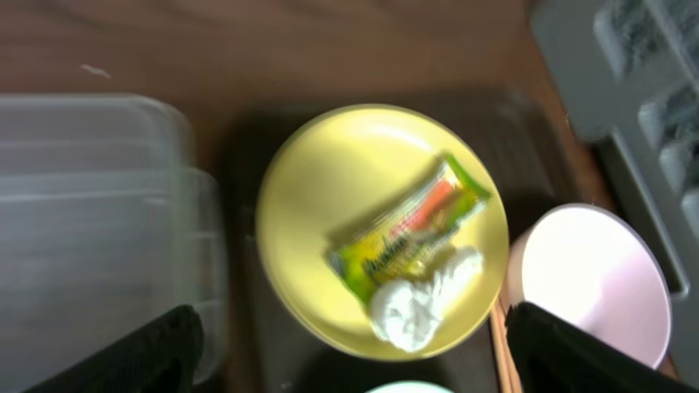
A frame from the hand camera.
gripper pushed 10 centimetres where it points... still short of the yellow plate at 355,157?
Yes
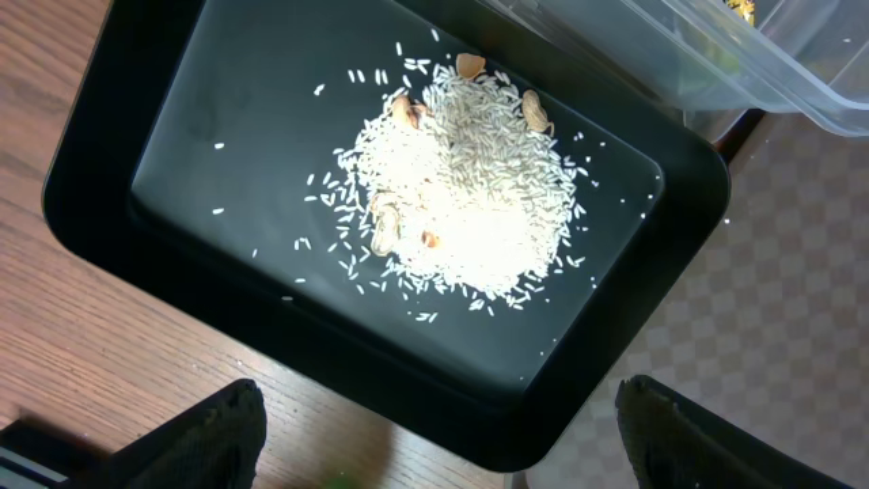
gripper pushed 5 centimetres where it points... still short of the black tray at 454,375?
Yes
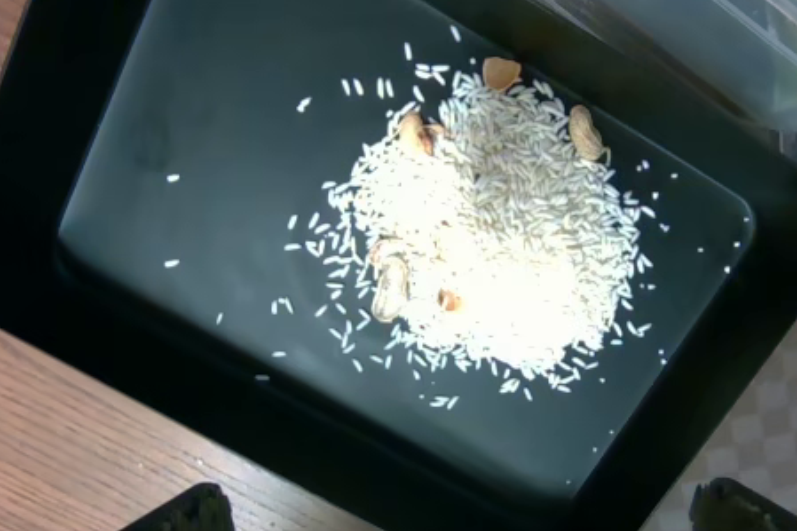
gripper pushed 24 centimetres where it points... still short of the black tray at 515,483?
No
